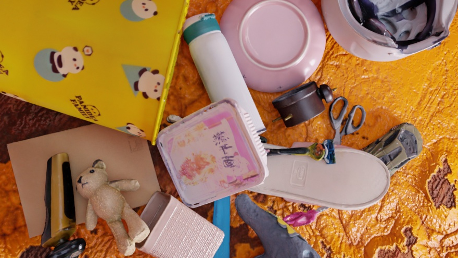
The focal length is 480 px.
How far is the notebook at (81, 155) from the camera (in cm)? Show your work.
Edge pixels: (17, 190), (151, 158)
Actual span across the view ≈ 21.9 cm
Span in pixels = √((151 − 17)² + (190 − 158)²) = 138 px
Depth = focal length × actual span ÷ span in pixels = 480 × 21.9 ÷ 138 = 76.2 cm
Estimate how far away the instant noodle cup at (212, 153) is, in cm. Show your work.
Edge pixels: (170, 176), (257, 134)
Actual span across the view ≈ 15.2 cm
Span in pixels = √((257 − 170)² + (176 − 134)²) = 97 px
Depth = focal length × actual span ÷ span in pixels = 480 × 15.2 ÷ 97 = 75.2 cm
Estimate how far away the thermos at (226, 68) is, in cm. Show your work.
Edge pixels: (204, 13), (258, 134)
Actual span across the view ≈ 22.1 cm
Span in pixels = √((258 − 204)² + (134 − 13)²) = 133 px
Depth = focal length × actual span ÷ span in pixels = 480 × 22.1 ÷ 133 = 79.8 cm
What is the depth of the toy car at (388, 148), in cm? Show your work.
Edge pixels: (377, 157), (416, 128)
Actual span across the view ≈ 9.0 cm
Span in pixels = √((416 − 377)² + (157 − 128)²) = 49 px
Depth = focal length × actual span ÷ span in pixels = 480 × 9.0 ÷ 49 = 88.2 cm
